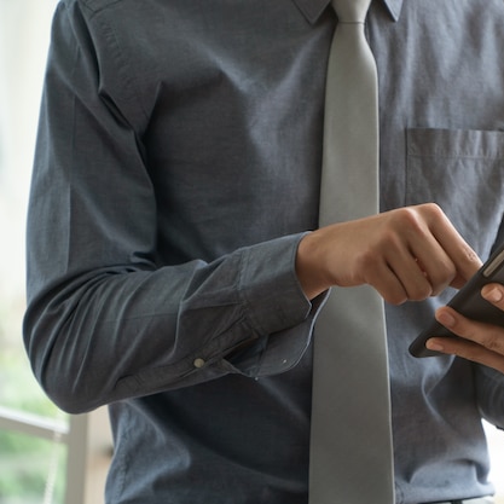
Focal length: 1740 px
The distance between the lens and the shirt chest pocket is 1.63 metres.
